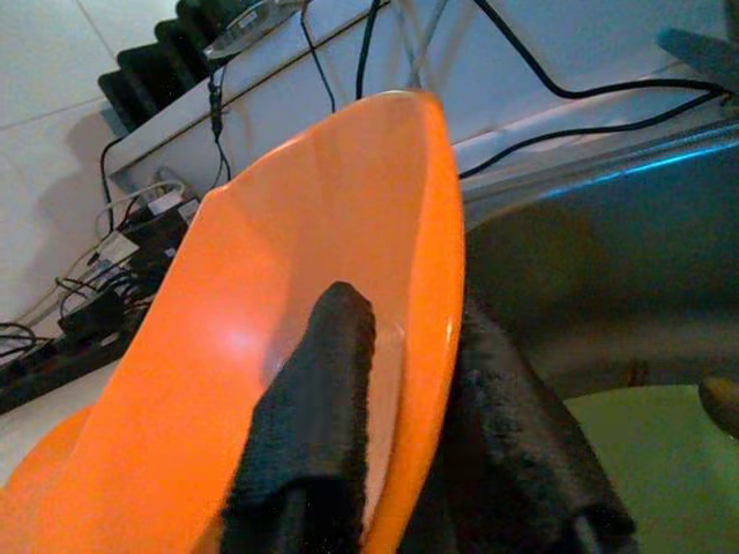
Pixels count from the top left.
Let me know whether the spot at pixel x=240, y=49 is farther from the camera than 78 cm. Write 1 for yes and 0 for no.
0
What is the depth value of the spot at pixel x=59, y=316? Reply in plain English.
The spot at pixel x=59, y=316 sits about 74.3 cm away.
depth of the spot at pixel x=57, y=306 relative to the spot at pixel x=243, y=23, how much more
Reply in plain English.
Roughly 26.8 cm.
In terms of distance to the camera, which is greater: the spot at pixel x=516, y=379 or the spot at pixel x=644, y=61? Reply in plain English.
The spot at pixel x=644, y=61, by depth.
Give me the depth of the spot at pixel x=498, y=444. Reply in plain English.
Around 5.7 cm.
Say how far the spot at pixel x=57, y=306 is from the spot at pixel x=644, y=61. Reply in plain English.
My estimate is 85.8 cm.
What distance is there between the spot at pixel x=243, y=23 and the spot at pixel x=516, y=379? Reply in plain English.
Somewhere around 52.2 cm.
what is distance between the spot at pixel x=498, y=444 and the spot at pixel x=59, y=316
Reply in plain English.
It's about 86.3 cm.
